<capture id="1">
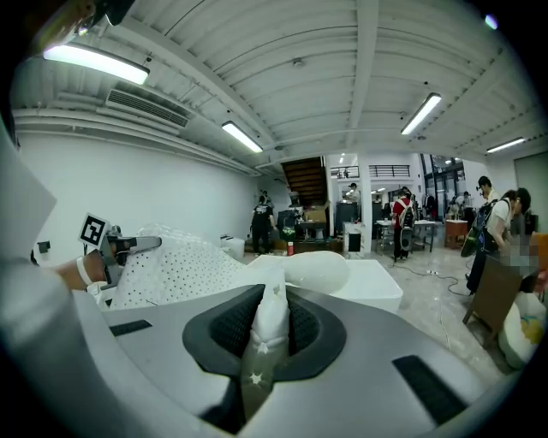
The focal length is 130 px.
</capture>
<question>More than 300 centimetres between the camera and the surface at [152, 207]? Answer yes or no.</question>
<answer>no</answer>
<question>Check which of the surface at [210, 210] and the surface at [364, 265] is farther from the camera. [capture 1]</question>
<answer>the surface at [210, 210]</answer>
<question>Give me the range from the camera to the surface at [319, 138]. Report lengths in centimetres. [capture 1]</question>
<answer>276 centimetres</answer>
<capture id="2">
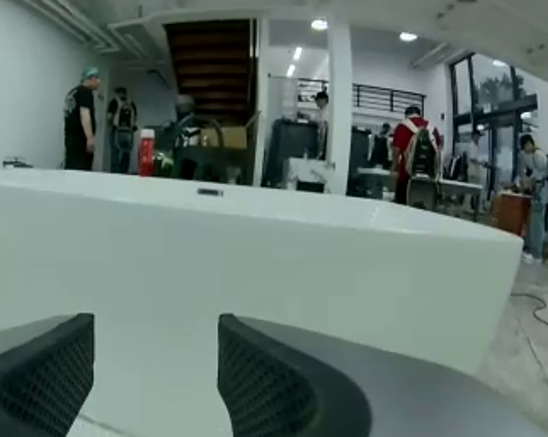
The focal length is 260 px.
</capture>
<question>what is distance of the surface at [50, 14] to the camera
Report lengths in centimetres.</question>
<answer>167 centimetres</answer>
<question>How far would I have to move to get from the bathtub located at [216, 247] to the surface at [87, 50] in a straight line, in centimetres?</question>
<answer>438 centimetres</answer>
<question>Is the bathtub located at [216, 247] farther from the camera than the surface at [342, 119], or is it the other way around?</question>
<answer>the surface at [342, 119]</answer>
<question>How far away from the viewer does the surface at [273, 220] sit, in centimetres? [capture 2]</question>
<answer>40 centimetres</answer>
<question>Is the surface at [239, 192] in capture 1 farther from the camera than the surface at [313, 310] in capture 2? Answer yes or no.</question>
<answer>yes</answer>
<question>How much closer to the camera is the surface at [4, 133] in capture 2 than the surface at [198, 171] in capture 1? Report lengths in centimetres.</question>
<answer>110 centimetres</answer>
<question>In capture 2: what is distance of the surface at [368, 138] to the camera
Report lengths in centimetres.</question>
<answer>348 centimetres</answer>
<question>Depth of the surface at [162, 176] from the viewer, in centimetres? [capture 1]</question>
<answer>195 centimetres</answer>
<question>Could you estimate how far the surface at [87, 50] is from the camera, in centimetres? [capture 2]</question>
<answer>273 centimetres</answer>
